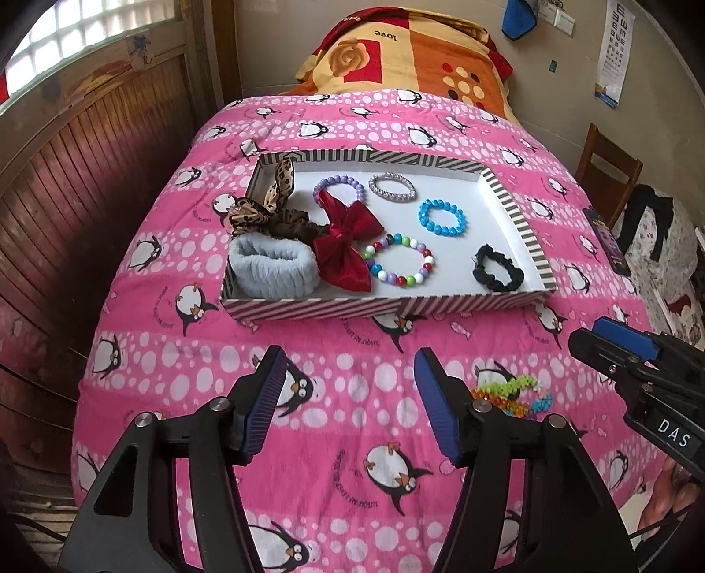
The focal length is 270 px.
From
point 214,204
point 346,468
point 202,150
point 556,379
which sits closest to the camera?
point 346,468

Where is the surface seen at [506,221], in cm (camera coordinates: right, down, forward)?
(21.0, -9.0, 31.0)

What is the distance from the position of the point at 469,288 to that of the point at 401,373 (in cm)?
11.7

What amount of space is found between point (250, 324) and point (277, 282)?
0.050 meters

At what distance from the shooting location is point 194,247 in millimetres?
270

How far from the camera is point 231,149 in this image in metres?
0.366

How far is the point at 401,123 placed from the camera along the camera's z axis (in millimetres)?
426

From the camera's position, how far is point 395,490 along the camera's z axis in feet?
0.530

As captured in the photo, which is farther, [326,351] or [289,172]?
[289,172]

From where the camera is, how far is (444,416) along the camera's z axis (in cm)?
7.9

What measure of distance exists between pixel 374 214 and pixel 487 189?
189mm

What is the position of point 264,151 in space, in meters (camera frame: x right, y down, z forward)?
(-0.135, -0.218, 0.380)

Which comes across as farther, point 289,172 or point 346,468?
point 289,172

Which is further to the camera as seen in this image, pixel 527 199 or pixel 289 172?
pixel 527 199

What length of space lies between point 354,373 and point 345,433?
1.95 inches

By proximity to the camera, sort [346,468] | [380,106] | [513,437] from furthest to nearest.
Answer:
[380,106] → [346,468] → [513,437]

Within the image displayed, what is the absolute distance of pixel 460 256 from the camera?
28.6 cm

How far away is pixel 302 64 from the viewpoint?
0.603 metres

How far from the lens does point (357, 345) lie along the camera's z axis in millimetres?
226

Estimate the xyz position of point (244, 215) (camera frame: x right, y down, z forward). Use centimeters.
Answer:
(-8.4, -5.9, 20.2)

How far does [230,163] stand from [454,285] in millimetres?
358

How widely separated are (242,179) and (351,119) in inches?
9.40

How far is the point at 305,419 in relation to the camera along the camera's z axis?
19.1cm
